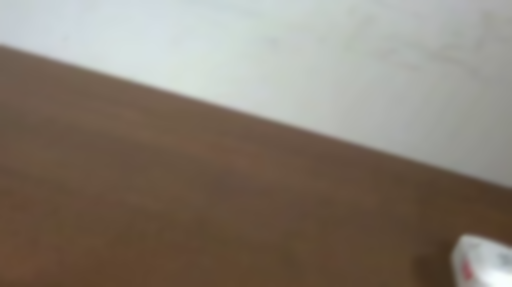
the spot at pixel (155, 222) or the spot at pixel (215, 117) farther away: spot at pixel (215, 117)
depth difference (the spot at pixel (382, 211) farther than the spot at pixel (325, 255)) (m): 0.086
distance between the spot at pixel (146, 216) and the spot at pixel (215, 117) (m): 0.232
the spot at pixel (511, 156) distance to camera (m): 0.605
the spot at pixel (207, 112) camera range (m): 0.619
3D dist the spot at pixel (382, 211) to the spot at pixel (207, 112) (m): 0.250
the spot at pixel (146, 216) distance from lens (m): 0.407
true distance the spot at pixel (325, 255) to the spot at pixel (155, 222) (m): 0.145
